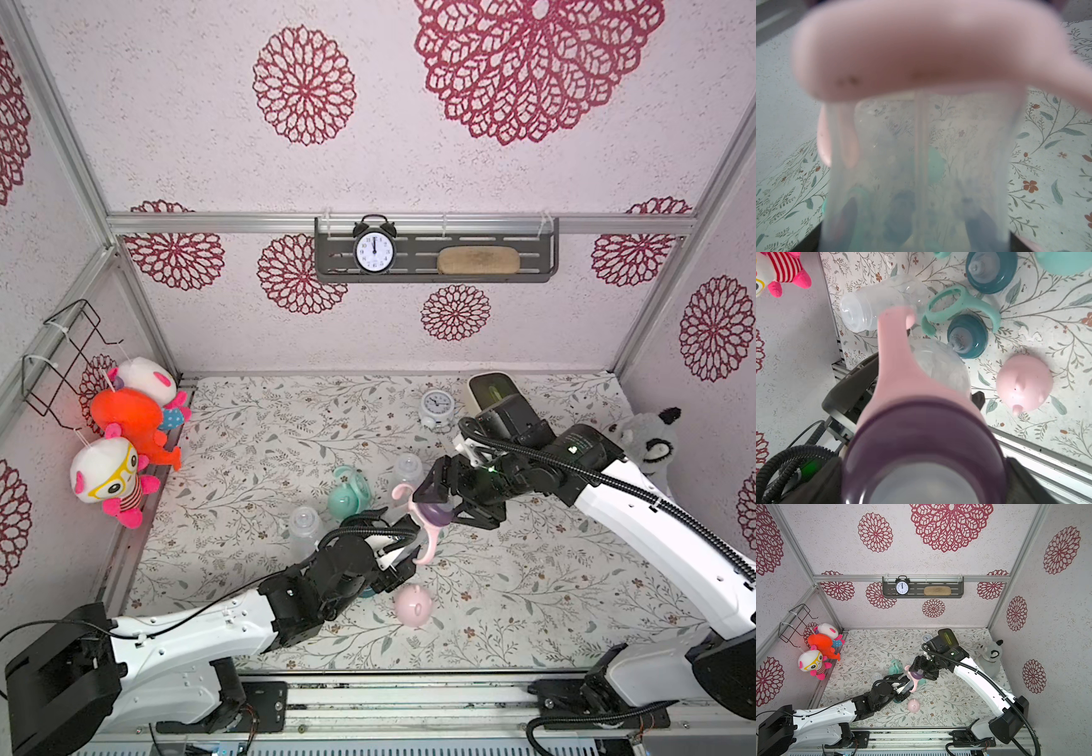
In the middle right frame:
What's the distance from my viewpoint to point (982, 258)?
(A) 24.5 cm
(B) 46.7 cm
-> A
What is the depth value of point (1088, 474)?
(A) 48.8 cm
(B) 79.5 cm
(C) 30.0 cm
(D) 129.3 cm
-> C
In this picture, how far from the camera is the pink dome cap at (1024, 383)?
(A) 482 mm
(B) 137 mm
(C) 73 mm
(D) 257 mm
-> D
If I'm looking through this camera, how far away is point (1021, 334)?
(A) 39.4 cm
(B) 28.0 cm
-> B
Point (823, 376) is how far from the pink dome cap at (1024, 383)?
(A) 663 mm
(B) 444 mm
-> A
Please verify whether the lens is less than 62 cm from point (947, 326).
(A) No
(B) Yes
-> B
